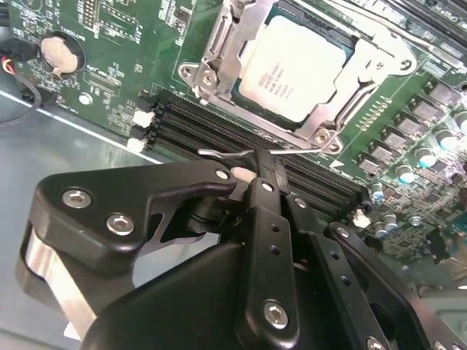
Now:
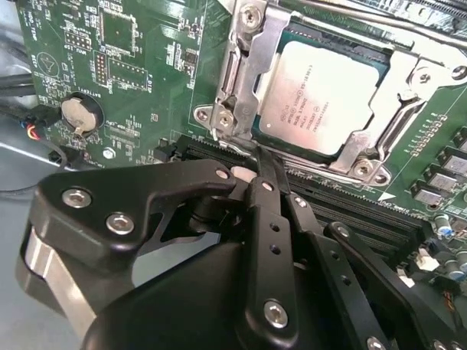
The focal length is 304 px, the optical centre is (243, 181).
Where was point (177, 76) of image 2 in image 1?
[168, 32]
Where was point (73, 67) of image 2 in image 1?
[59, 5]
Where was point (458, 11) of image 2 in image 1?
[411, 14]
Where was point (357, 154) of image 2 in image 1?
[318, 124]
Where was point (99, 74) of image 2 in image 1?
[87, 17]
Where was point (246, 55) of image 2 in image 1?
[237, 22]
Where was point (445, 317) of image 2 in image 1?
hidden
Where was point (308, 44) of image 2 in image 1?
[292, 20]
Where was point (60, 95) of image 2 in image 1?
[38, 31]
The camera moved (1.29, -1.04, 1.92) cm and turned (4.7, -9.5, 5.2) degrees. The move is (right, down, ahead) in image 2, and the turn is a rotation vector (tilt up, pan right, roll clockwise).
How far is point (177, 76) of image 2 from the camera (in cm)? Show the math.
In image 1: (168, 32)
Lens distortion: small
Corrected for the turn = (168, 32) rotated by (-4.7, 9.5, -5.2) degrees = (210, 70)
Disparity in x = 210 - 177 = 33 px
Pixels from centre = 210 - 243 = -33 px
Depth = (focal length * move right - pixels from centre * move ahead) / disparity = (304 * 1.29 - (-33) * 1.92) / 33 = (392.16 - (-63.36)) / 33 = 455.52 / 33 = 13.8 cm
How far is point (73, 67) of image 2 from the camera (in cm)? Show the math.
In image 1: (59, 5)
Lens distortion: small
Corrected for the turn = (59, 5) rotated by (-4.7, 9.5, -5.2) degrees = (116, 62)
Disparity in x = 116 - 73 = 43 px
Pixels from centre = 116 - 243 = -127 px
Depth = (focal length * move right - pixels from centre * move ahead) / disparity = (304 * 1.29 - (-127) * 1.92) / 43 = (392.16 - (-243.84)) / 43 = 636 / 43 = 14.8 cm
